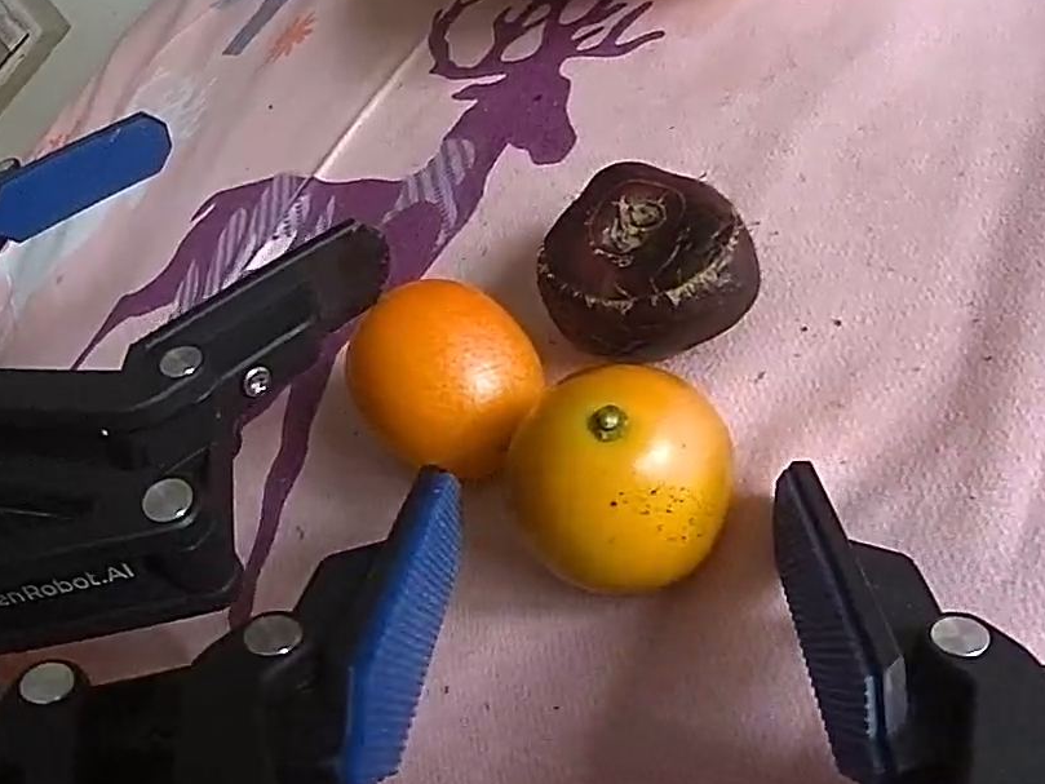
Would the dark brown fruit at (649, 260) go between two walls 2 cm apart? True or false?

false

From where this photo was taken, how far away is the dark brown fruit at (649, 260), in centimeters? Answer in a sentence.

The depth of the dark brown fruit at (649, 260) is 14.4 cm.

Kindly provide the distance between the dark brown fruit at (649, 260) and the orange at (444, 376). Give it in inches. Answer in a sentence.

The orange at (444, 376) lies at a distance from the dark brown fruit at (649, 260) of about 1.7 in.

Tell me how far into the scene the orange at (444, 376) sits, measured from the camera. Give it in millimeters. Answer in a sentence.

In this image, the depth of the orange at (444, 376) is roughly 140 mm.

